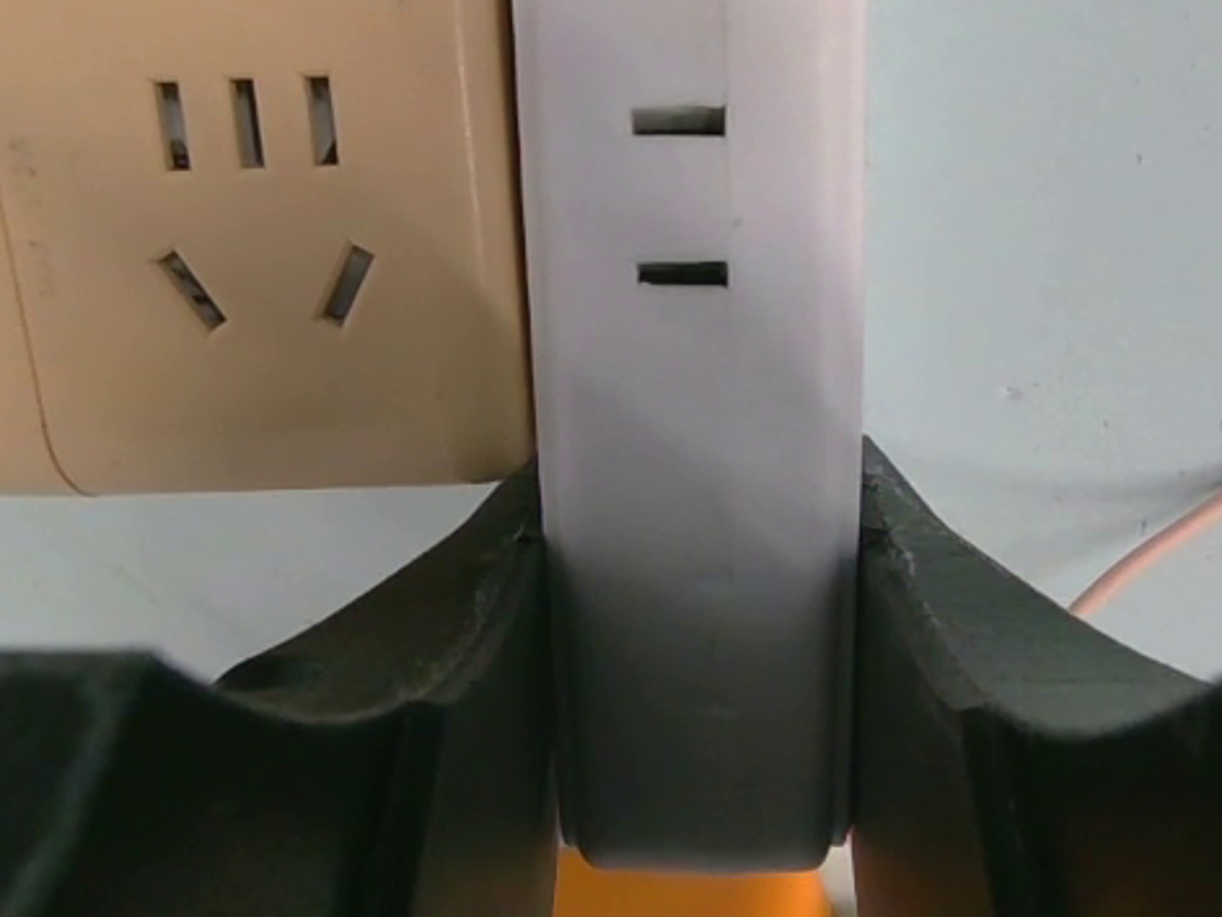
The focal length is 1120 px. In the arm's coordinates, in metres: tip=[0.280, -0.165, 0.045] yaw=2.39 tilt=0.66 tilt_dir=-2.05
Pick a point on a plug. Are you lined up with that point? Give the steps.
Plug: at (166, 63)
Spot straight below the gripper: (715, 467)
Offset right in the picture ≈ -0.034 m
Offset up in the picture ≈ 0.053 m
Picture right, in the arm's axes = (cos(yaw), sin(yaw)) = (cos(2.39), sin(2.39)) = (-0.731, 0.683)
Picture up, in the arm's axes = (-sin(yaw), cos(yaw)) = (-0.683, -0.731)
Move = offset right × picture right + offset up × picture up = -0.034 × (-0.731, 0.683) + 0.053 × (-0.683, -0.731) = (-0.011, -0.062) m
New position = tip + move = (0.280, -0.165) + (-0.011, -0.062) = (0.269, -0.227) m
Length of the move = √((-0.011)² + (-0.062)²) = 0.063 m
Lined up (within 0.02 m)? 0.063 ≥ 0.02, so no
